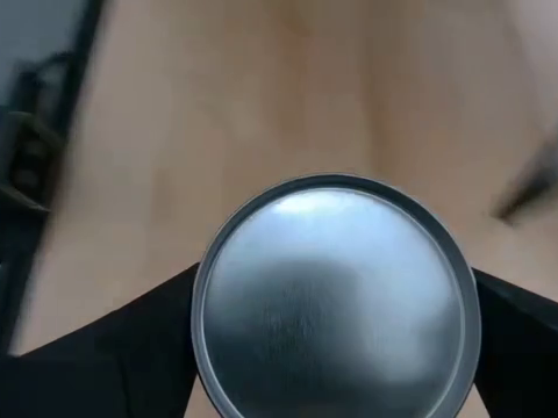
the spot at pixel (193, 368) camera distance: 9.1 cm
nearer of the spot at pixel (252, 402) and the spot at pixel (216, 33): the spot at pixel (252, 402)
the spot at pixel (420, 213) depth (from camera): 8.8 cm
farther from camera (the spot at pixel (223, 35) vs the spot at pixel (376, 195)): the spot at pixel (223, 35)
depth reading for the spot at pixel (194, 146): 25.2 cm
